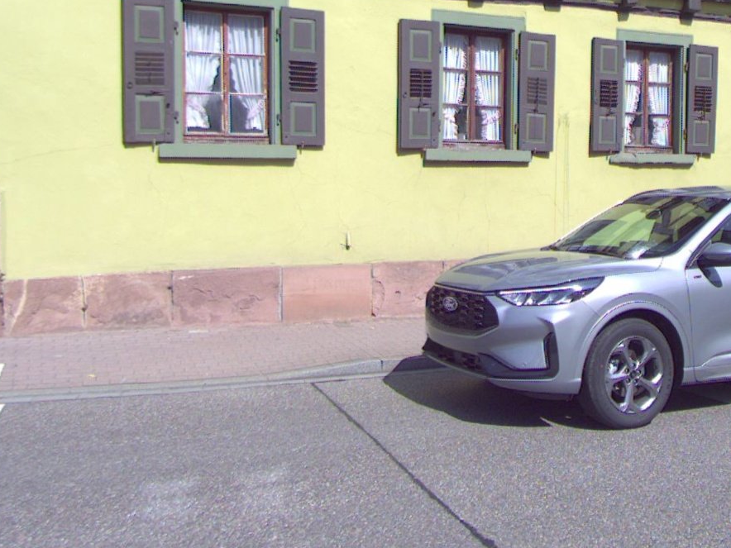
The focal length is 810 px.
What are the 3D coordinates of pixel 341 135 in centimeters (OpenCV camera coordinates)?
(-24, -146, 891)

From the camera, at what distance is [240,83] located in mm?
8725

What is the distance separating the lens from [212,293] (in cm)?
862

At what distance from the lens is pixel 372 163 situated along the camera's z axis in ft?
29.7

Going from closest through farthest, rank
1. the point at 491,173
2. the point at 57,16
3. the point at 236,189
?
1. the point at 57,16
2. the point at 236,189
3. the point at 491,173

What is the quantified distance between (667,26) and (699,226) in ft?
14.2

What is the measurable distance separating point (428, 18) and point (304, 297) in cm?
329

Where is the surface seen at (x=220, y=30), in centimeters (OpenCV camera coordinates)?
(-150, -245, 855)

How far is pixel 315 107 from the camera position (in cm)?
877

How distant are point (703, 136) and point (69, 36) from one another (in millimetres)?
7787

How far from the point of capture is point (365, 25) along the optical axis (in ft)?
29.1

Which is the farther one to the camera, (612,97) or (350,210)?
(612,97)

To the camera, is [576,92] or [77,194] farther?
[576,92]

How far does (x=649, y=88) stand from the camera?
34.2 ft

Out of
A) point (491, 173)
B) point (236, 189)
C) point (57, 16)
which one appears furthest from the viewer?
point (491, 173)

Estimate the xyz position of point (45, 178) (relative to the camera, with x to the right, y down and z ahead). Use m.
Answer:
(-2.98, -0.87, 7.99)

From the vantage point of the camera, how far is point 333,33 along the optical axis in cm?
872

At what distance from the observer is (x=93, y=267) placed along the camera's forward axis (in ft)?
26.9

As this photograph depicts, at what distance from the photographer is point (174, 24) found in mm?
8171

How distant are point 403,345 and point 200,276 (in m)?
2.23

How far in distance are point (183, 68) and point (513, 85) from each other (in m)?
3.79

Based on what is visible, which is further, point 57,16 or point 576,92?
point 576,92

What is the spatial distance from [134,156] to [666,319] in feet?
17.6
